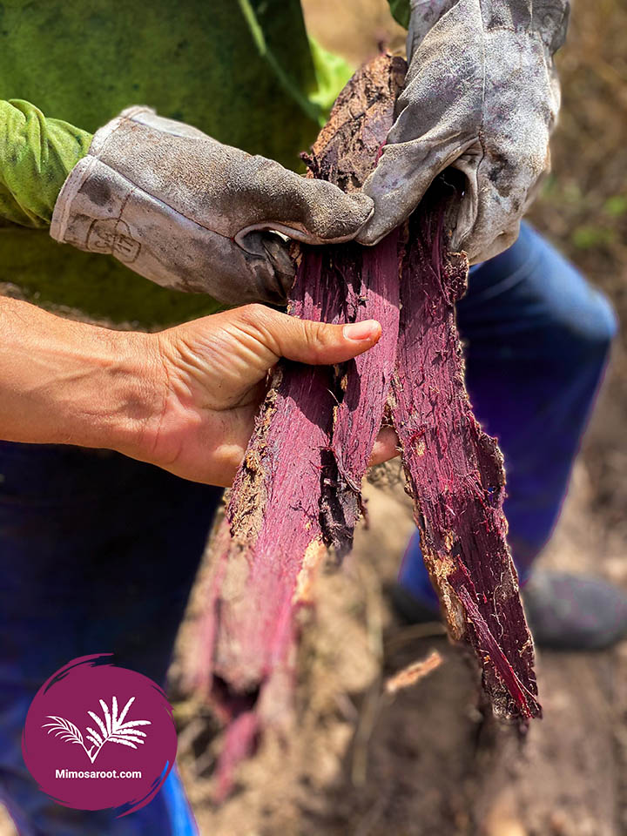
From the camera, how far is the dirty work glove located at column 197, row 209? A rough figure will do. About 75 centimeters.
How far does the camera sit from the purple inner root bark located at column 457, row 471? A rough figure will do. 74 centimeters from the camera.
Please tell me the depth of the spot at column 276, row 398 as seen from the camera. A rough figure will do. Estimated at 74 centimeters.
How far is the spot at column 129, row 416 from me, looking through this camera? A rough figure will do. That's 73 centimeters.
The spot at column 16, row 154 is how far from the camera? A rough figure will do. Around 75 centimeters.
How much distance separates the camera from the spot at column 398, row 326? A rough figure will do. Roughly 78 centimeters from the viewpoint.
